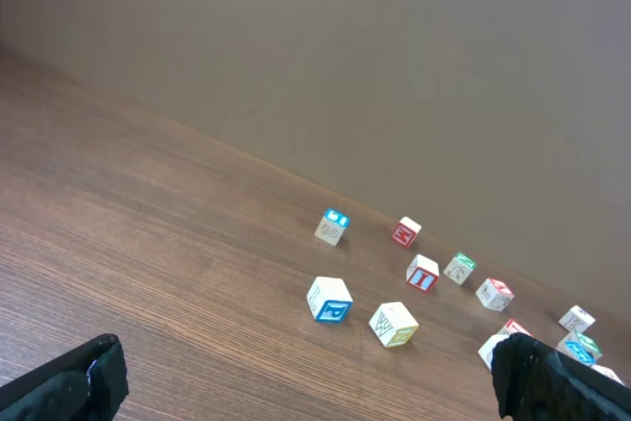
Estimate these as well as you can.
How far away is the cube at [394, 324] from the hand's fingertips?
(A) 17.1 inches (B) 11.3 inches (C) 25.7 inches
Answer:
(B) 11.3 inches
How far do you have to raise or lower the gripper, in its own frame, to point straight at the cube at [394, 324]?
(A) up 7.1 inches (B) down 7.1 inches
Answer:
(B) down 7.1 inches
